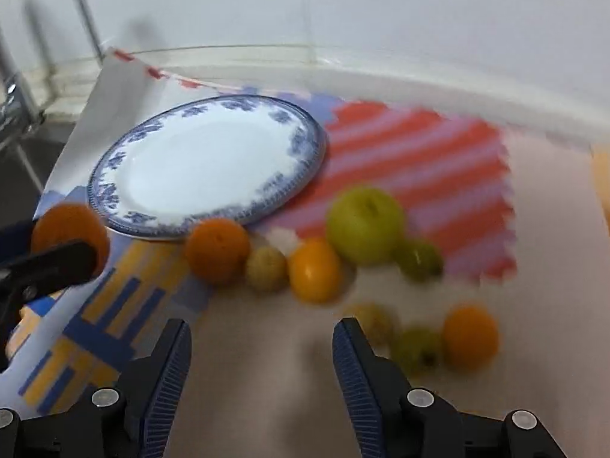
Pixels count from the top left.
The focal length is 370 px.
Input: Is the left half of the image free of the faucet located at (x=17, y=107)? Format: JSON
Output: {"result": "no"}
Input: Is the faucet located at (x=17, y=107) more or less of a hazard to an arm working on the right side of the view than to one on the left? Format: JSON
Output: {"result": "less"}
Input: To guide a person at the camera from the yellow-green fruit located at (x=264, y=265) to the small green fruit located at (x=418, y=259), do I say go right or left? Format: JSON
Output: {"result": "right"}
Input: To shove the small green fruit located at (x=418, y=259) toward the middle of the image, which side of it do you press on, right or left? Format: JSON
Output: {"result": "right"}
